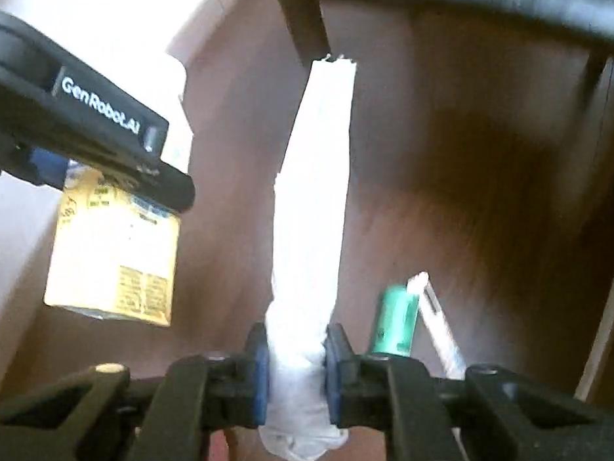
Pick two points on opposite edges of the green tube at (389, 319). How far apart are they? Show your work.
Real span ~ 5.4 cm
Edge pixels: (376, 317), (415, 324)
Span in the image = sqrt((415 - 376)**2 + (324 - 317)**2) = 40 px
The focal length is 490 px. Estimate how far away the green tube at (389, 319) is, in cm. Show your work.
Distance = focal length * real span / span in the image = 490 * 5.4 / 40 = 66.2 cm
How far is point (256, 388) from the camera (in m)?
0.096
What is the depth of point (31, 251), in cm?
79.2
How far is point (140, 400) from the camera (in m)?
0.083
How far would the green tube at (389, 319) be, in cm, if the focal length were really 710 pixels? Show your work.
Distance = focal length * real span / span in the image = 710 * 5.4 / 40 = 95.9 cm
